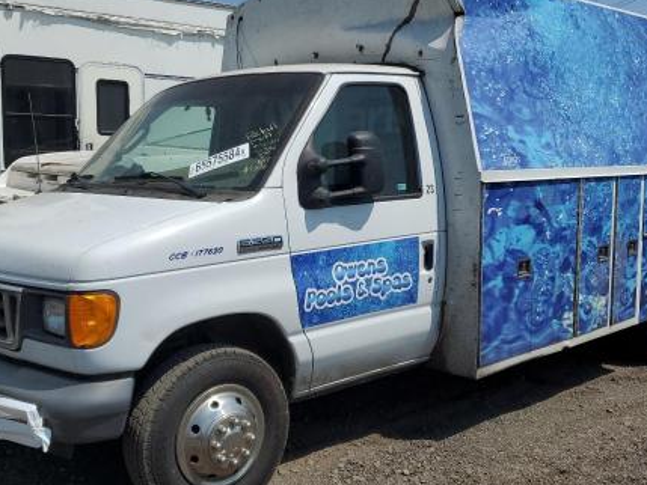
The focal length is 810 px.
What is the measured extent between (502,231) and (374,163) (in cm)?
111

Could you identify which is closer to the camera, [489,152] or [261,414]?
[261,414]

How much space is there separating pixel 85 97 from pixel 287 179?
5.66 metres

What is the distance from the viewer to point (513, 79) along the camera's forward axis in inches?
198

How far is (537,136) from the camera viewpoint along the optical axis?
5.13 meters

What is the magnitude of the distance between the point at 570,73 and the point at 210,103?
2486 millimetres

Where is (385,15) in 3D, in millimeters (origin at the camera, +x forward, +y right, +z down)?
(4929, 369, -1358)

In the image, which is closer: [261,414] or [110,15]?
[261,414]

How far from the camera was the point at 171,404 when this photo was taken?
3.57 meters

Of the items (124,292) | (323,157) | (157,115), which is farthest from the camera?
(157,115)

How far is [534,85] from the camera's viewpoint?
520 centimetres

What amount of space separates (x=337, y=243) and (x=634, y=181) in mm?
2916

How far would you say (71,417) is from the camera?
3.38 m

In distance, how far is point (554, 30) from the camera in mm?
5454

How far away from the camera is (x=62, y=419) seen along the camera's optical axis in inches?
133

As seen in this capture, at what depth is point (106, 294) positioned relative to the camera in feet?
11.1

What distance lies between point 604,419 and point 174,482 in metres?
3.08

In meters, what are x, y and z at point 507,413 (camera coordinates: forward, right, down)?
(5.43, 1.24, 1.15)

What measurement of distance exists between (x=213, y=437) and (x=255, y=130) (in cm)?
162

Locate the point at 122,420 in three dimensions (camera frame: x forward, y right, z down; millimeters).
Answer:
(3503, -881, 784)

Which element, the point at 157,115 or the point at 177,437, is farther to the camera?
the point at 157,115

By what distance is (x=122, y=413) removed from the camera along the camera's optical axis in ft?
11.4

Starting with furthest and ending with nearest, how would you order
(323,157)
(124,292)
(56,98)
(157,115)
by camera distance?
1. (56,98)
2. (157,115)
3. (323,157)
4. (124,292)
